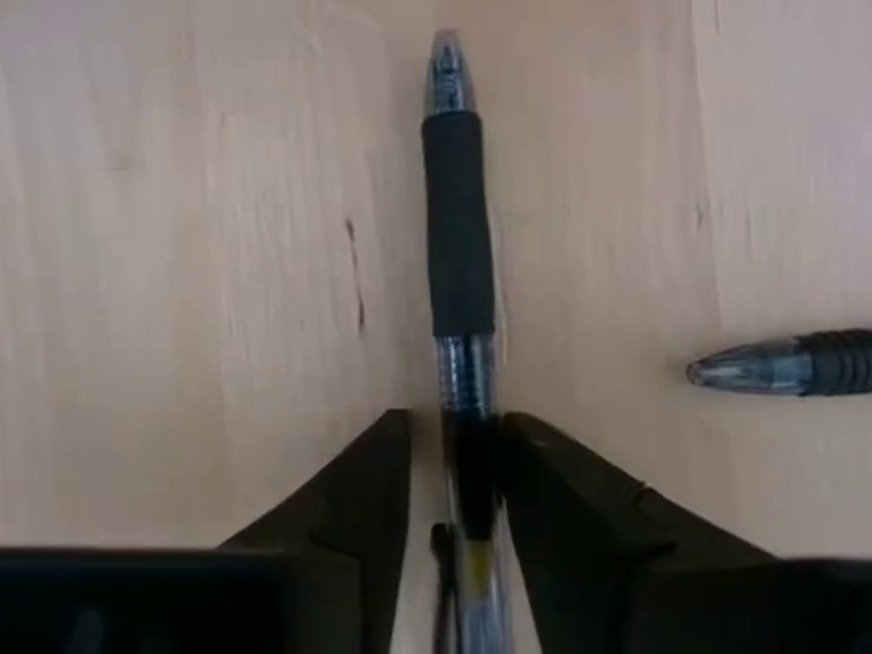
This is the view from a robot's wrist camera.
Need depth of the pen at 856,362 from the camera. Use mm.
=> 90 mm
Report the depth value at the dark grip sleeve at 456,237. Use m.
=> 0.09 m
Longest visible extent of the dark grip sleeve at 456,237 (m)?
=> 0.03 m
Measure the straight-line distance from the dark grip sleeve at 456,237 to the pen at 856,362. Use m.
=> 0.06 m
